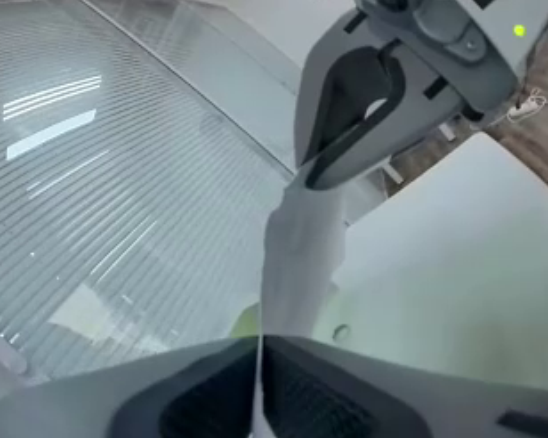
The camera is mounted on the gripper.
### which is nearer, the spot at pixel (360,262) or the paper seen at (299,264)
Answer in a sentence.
Depth-wise, of the spot at pixel (360,262) and the paper seen at (299,264), the nearer is the paper seen at (299,264).

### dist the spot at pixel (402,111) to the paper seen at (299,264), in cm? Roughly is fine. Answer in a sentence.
The vector from the spot at pixel (402,111) to the paper seen at (299,264) has a length of 10cm.

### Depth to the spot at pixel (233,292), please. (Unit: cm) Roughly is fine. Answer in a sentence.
From the viewpoint of this photo, the spot at pixel (233,292) is 64cm away.

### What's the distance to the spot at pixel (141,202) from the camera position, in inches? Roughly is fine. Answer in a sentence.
The camera is separated from the spot at pixel (141,202) by 23in.

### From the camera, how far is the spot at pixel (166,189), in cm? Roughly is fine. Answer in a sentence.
Seen from the camera, the spot at pixel (166,189) lies at a depth of 66cm.

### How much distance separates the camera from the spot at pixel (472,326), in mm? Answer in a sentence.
The spot at pixel (472,326) lies at roughly 191mm from the camera.

